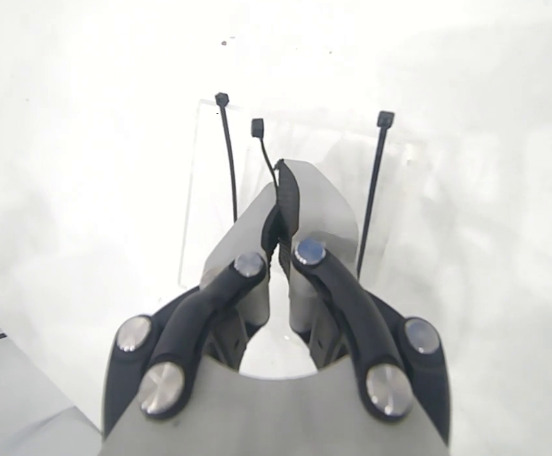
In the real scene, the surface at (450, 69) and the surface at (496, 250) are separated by 7.9 cm, point to point.
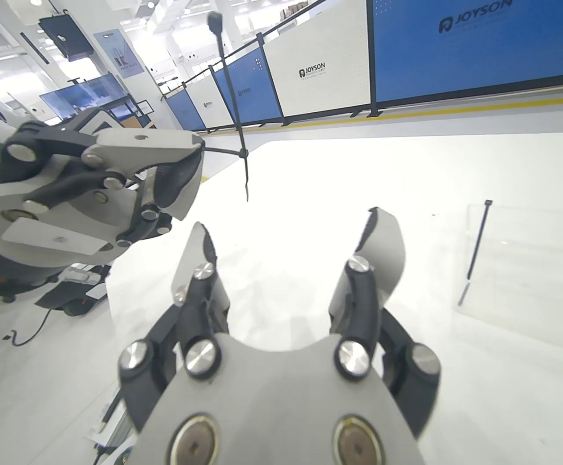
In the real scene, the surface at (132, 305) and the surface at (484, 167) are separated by 53.8 cm, point to point.
